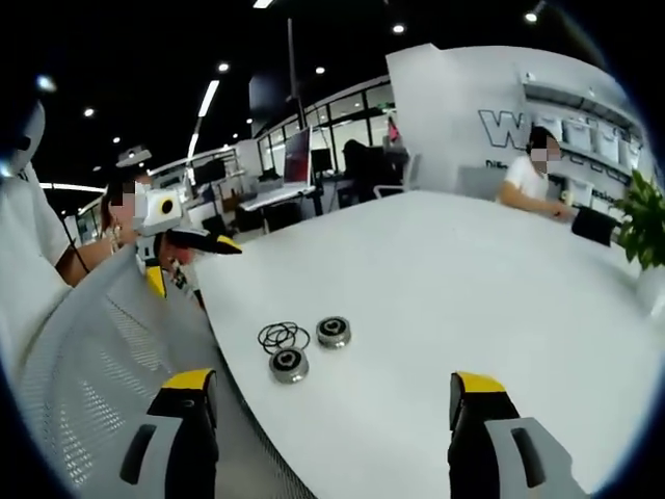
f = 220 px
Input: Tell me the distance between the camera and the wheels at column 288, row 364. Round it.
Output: 20 cm
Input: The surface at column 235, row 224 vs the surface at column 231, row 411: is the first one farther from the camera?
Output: Yes
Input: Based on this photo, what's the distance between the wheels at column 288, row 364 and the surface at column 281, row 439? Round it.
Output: 8 cm
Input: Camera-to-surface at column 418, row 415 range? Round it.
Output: 15 cm
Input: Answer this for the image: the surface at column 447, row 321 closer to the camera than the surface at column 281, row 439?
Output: No
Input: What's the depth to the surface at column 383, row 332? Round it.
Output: 25 cm
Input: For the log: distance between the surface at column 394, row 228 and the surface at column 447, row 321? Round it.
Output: 35 cm
